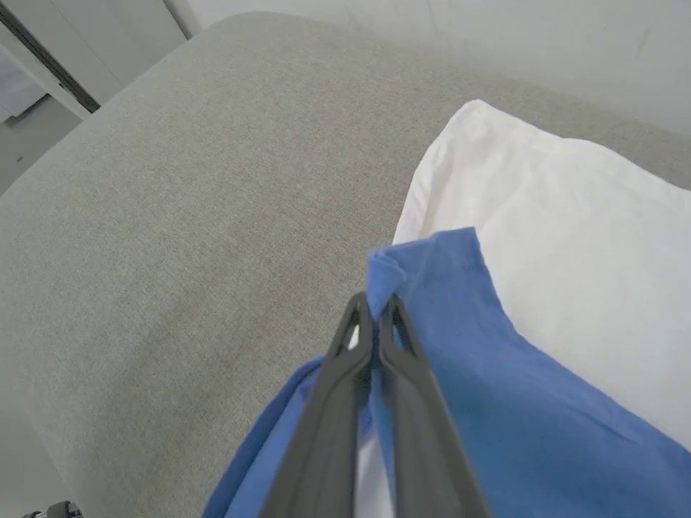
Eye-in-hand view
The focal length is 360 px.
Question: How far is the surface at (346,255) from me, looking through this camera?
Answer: Approx. 9.6 in.

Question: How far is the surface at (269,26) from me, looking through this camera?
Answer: Approx. 19.4 in.

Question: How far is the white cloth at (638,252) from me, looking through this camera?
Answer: Approx. 8.1 in.

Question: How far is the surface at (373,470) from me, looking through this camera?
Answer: Approx. 7.1 in.

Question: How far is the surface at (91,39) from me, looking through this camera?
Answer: Approx. 44.0 in.

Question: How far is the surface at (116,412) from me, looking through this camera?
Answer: Approx. 9.8 in.

